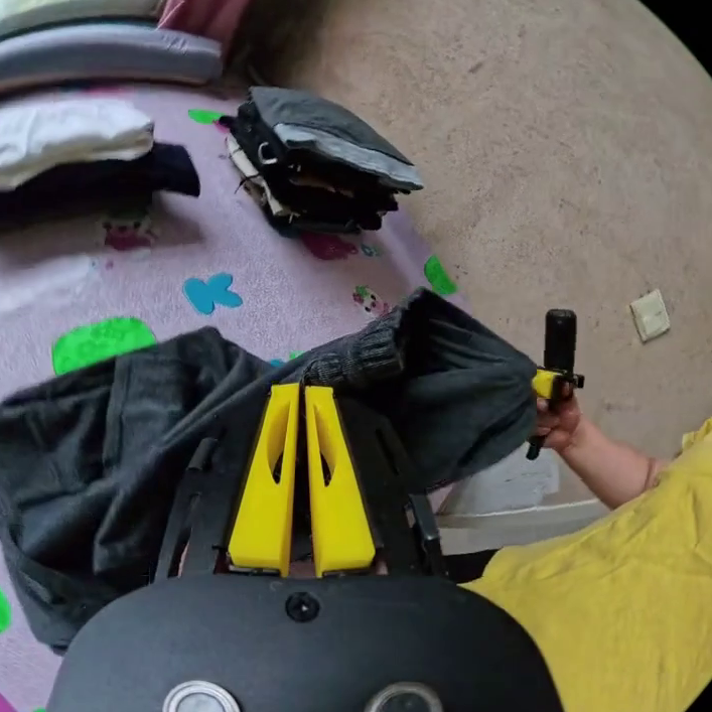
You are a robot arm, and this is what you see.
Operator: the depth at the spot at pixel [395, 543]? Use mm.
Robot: ~61 millimeters
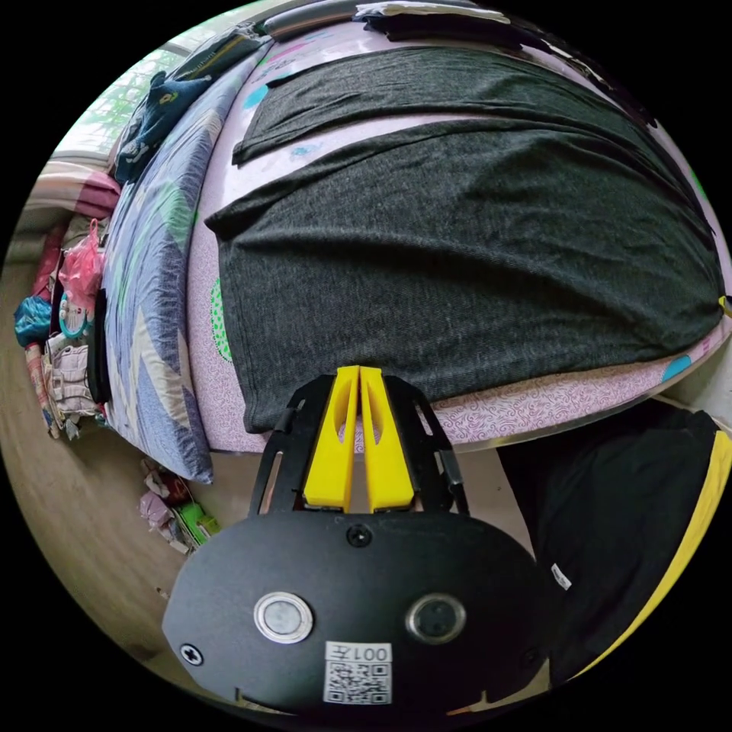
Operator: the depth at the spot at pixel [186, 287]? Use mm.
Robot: ~215 millimeters
